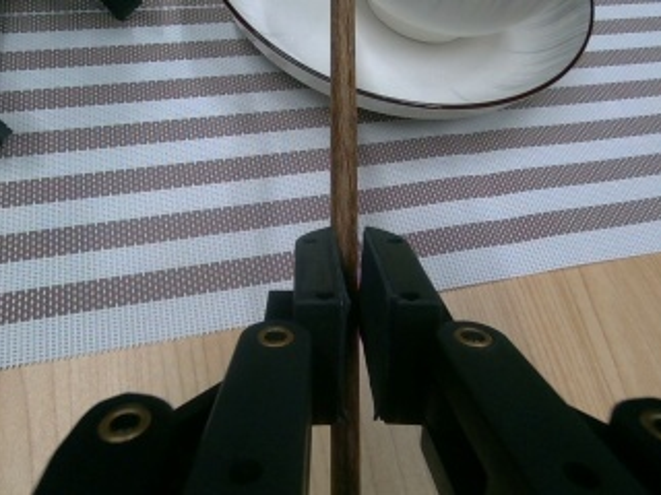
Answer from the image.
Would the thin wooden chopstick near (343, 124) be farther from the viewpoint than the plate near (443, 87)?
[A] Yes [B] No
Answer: B
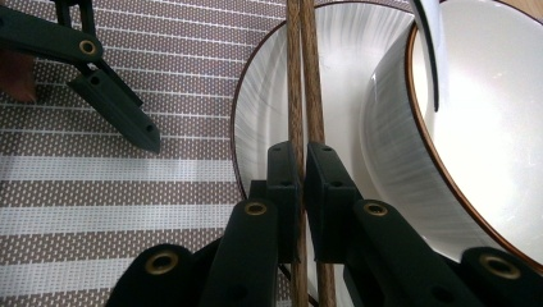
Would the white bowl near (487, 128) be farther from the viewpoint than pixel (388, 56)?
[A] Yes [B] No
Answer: A
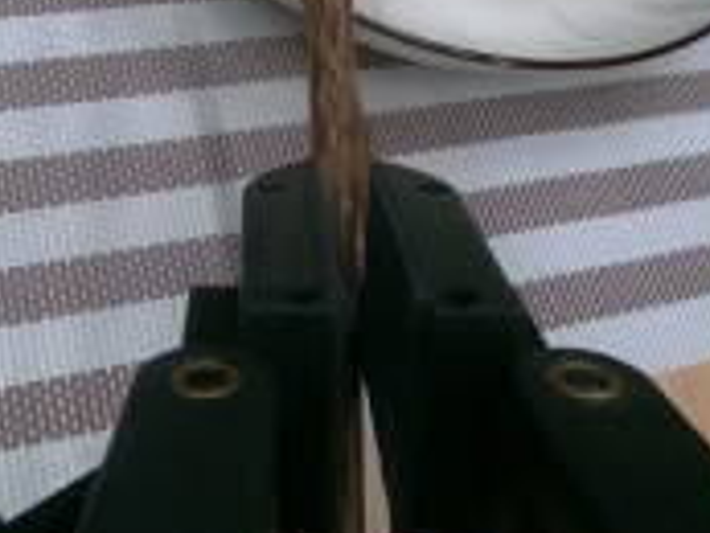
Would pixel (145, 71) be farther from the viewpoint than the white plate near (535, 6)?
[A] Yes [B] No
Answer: B
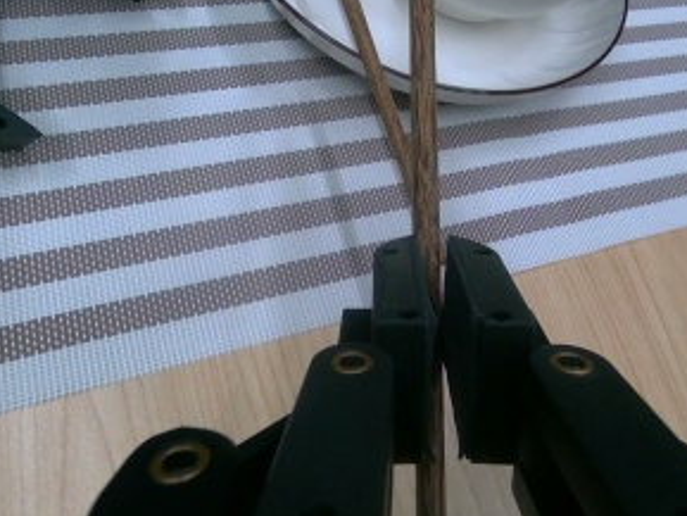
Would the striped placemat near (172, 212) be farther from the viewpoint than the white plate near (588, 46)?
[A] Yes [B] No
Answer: B
